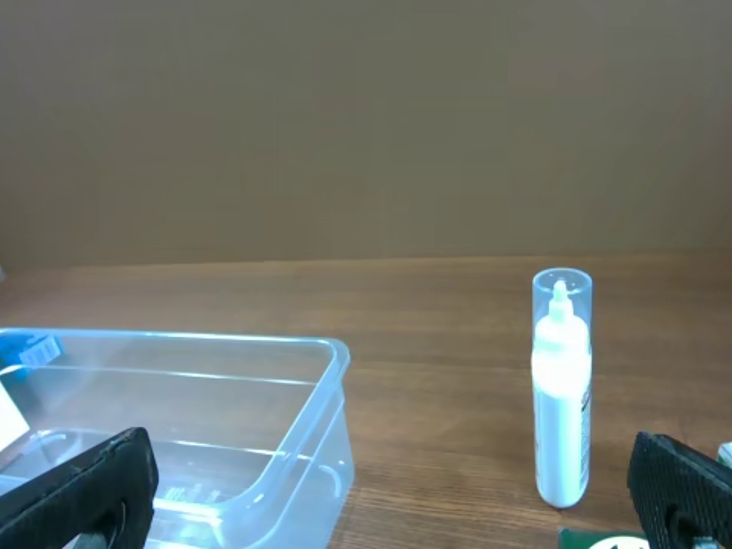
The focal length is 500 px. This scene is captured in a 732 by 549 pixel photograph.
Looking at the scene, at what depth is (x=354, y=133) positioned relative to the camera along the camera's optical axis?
2.003ft

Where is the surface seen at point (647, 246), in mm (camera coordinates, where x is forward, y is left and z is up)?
(563, -336, 34)

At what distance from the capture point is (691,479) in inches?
2.88

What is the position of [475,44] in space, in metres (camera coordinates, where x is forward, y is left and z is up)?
(0.522, -0.118, 0.247)

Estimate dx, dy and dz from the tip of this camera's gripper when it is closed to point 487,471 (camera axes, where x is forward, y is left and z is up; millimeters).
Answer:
(227, -73, -96)

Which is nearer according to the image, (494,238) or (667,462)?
(667,462)

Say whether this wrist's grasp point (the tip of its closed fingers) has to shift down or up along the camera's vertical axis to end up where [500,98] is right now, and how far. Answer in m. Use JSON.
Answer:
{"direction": "up", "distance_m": 0.231}

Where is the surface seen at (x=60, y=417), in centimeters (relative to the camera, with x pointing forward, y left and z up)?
(42.9, 25.2, -11.8)

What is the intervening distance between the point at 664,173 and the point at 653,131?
4.9 centimetres

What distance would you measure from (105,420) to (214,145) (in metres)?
0.39

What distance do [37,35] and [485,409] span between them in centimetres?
74.0

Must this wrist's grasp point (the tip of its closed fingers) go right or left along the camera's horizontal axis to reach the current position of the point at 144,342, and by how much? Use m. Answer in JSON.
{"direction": "left", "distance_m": 0.161}

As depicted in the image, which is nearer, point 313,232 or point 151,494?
point 151,494

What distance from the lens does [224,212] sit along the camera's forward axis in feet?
2.38

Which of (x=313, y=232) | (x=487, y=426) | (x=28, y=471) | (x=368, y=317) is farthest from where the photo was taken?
(x=313, y=232)

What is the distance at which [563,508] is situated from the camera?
28.6cm

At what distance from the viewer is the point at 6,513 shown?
0.07 metres

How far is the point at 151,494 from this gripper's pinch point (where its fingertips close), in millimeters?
49

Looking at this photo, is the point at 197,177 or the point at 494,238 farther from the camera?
the point at 197,177

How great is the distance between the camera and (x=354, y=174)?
635 mm

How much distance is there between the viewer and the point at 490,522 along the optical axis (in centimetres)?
28.8

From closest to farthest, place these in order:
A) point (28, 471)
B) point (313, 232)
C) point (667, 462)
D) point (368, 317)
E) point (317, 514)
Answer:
point (667, 462)
point (317, 514)
point (28, 471)
point (368, 317)
point (313, 232)

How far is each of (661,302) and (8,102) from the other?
0.90 meters

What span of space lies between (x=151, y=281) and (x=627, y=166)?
654 millimetres

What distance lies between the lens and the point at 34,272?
875mm

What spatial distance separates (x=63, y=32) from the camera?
669 mm
